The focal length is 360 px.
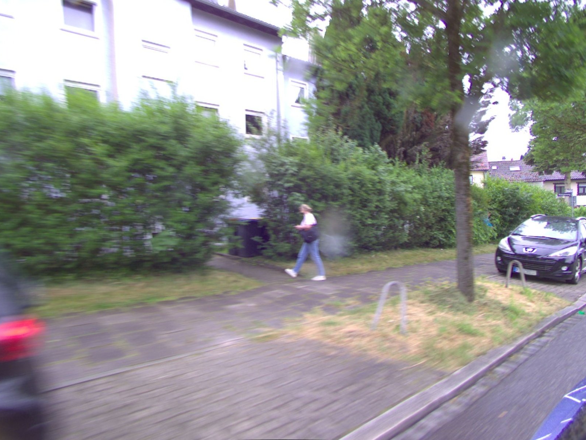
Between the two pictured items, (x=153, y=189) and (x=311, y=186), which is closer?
(x=153, y=189)

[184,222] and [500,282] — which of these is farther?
[500,282]

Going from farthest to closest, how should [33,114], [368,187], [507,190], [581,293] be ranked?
[507,190] → [368,187] → [581,293] → [33,114]

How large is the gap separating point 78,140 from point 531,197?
19.8 meters

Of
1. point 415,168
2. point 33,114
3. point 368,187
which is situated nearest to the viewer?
point 33,114

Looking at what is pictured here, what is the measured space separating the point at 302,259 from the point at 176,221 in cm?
282

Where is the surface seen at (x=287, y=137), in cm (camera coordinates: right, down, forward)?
(-16, -232, 1065)

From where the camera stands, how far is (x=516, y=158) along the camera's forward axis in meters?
51.2

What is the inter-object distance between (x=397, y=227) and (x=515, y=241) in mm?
3722

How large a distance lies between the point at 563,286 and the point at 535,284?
551 mm

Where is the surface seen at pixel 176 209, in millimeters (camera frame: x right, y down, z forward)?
(-2136, -192, 6606)

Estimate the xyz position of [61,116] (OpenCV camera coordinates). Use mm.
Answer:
(-3558, -1535, 5481)

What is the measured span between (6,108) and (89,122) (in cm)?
187

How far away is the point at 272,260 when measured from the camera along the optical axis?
9.64 metres

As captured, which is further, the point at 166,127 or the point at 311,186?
the point at 311,186

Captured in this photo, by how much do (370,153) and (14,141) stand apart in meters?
8.49

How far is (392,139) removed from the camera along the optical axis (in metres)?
15.0

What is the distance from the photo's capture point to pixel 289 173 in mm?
8747

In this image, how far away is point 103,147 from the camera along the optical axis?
590 cm

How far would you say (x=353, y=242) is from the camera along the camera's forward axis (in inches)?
402

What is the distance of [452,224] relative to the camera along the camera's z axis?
13884 mm

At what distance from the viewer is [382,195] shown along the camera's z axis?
1052 centimetres

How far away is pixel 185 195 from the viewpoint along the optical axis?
7542 mm
